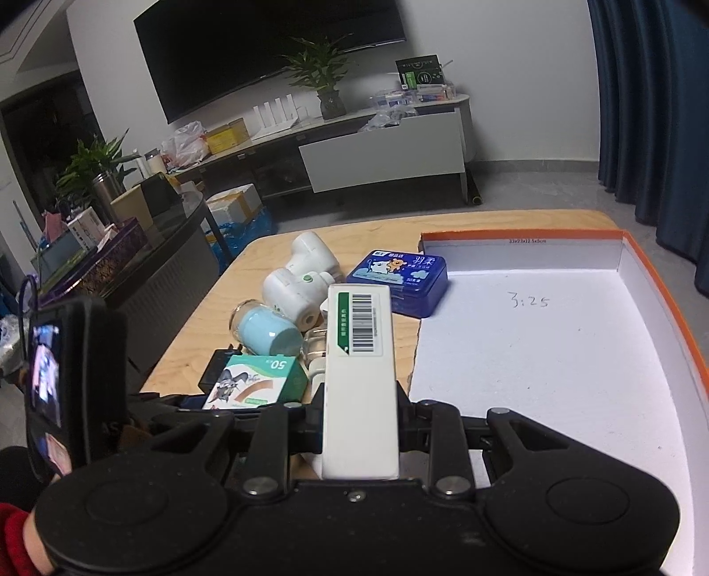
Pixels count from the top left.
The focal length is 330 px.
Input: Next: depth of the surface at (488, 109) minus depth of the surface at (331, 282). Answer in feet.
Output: roughly 3.0 feet
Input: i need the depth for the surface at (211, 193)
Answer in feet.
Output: roughly 4.7 feet
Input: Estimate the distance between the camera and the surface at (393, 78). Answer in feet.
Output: roughly 4.1 feet
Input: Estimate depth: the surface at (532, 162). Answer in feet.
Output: roughly 4.5 feet
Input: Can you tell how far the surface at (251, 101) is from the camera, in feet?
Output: roughly 4.5 feet
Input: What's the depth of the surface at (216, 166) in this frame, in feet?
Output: roughly 4.4 feet
